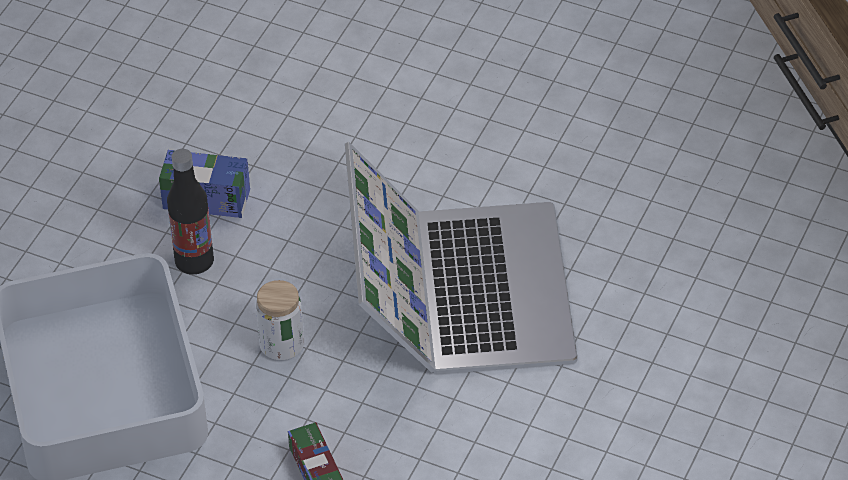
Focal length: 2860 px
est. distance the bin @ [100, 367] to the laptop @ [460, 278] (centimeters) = 56
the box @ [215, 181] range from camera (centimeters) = 437
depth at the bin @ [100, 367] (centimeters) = 422
